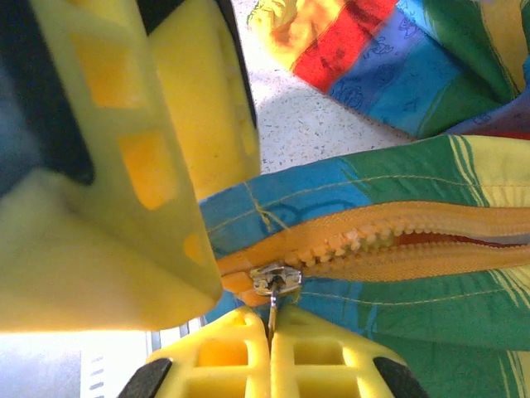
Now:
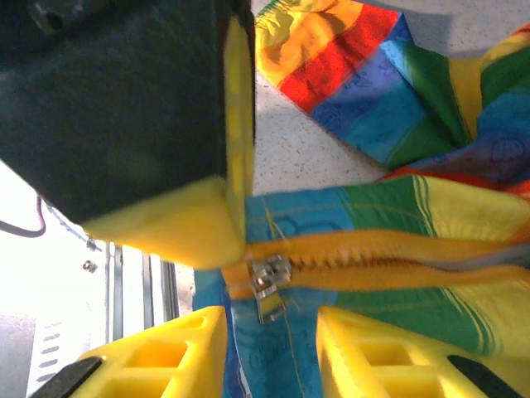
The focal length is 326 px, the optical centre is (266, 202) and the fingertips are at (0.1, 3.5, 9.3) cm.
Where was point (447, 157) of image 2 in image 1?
[490, 116]
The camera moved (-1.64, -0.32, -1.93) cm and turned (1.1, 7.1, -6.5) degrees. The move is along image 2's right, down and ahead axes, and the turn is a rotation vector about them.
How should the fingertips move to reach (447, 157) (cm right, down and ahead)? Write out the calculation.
In image 1: (490, 116)
Lens distortion: small
Corrected for the turn = (490, 116) rotated by (-1.1, -7.1, 6.5) degrees = (441, 150)
Disparity in y = 150 - 157 = -7 px, too small to triangulate
Estimated depth: about 28.5 cm
Right of the camera: about 16.1 cm
Down from the camera: about -4.0 cm
Offset = (right, down, depth) - fingertips = (16.1, -4.0, 28.5) - (0.1, 3.5, 9.3) = (16.0, -7.5, 19.2) cm
Between the fingers? no
